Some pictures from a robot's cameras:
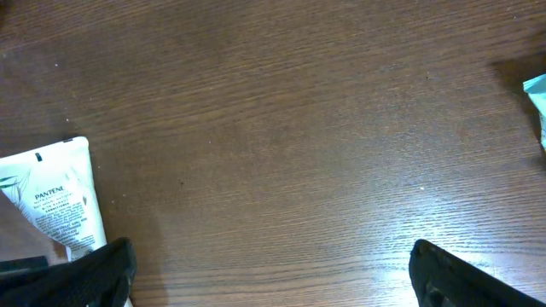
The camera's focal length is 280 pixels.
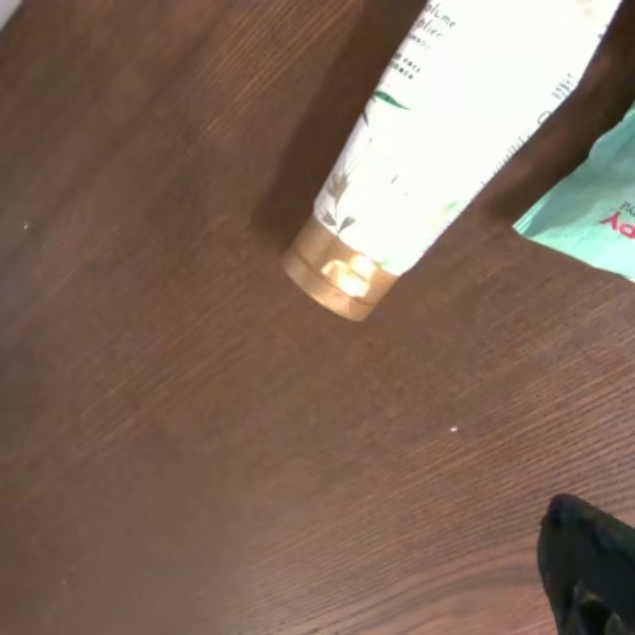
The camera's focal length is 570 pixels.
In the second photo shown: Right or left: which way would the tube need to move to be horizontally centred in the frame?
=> Left
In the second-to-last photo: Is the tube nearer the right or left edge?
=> Left
